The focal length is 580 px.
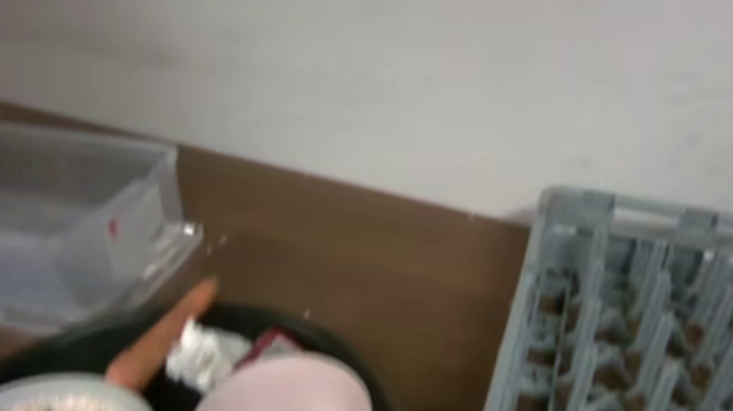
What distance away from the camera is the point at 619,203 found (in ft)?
1.73

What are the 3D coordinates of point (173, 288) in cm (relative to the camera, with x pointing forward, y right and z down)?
(58.6, -18.7, 8.3)

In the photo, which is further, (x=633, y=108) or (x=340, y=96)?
(x=340, y=96)

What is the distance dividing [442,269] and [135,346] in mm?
297

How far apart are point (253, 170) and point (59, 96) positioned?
1.265 ft

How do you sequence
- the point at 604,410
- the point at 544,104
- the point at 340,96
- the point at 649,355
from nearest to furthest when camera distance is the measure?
the point at 604,410 < the point at 649,355 < the point at 544,104 < the point at 340,96

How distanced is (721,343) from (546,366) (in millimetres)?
162

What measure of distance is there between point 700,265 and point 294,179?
0.50 m

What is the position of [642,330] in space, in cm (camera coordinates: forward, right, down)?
(47.2, 24.2, 11.0)

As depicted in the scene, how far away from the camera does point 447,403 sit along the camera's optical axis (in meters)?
0.45

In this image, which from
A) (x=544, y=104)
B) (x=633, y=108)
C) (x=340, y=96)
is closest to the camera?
(x=633, y=108)

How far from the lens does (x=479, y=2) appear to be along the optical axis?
0.58 metres

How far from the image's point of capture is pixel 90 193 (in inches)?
27.41

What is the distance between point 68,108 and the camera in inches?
38.45

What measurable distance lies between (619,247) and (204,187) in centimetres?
51.1

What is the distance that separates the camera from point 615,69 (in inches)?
21.55

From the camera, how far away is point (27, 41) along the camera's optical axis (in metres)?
0.95

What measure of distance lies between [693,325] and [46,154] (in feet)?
2.32

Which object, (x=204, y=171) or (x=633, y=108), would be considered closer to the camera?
(x=633, y=108)

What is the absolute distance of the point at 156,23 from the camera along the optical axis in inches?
31.66

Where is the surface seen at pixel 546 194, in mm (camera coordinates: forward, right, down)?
(532, 172, -10)

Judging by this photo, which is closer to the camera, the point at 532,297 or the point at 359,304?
the point at 532,297

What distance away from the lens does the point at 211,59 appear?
2.586 feet
